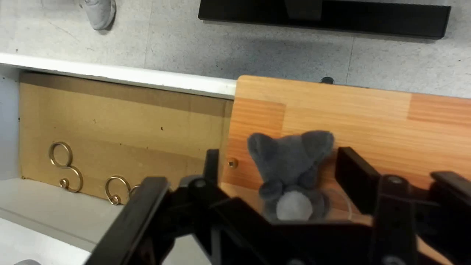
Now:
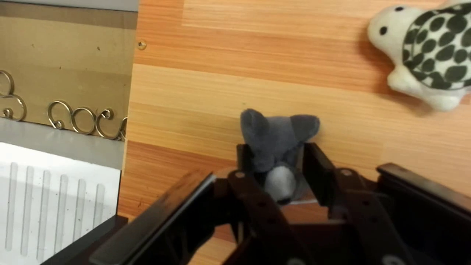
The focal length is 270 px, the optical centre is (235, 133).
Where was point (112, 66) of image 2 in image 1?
[175, 146]
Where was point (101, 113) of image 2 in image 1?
hidden
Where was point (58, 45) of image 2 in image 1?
[120, 122]
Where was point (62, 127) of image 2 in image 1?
[119, 202]
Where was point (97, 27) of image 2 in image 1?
[162, 107]
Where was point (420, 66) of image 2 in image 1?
out of view
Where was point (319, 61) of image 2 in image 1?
hidden
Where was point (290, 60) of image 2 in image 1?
hidden
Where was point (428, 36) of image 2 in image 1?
out of view
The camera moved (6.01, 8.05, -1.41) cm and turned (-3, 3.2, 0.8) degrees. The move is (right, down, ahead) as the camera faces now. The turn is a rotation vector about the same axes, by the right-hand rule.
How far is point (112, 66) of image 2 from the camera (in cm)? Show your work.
Same point in image 1: (175, 146)
Lens distortion: small
Without the rotation = (175, 146) rotated by (3, -3.2, -0.8) degrees = (159, 133)
Parallax in y = 133 - 66 = 67 px
Pixels from centre = 133 - 133 = 0 px
Depth = (focal length · move down - pixels from centre · move ahead) / parallax = (270 · 8.05 - 0 · (-1.41)) / 67 = (2173.5 - 0) / 67 = 2173.5 / 67 = 32.4 cm
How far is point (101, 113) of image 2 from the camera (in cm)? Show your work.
Same point in image 1: hidden, so can't triangulate
Depth ≈ 33.4 cm
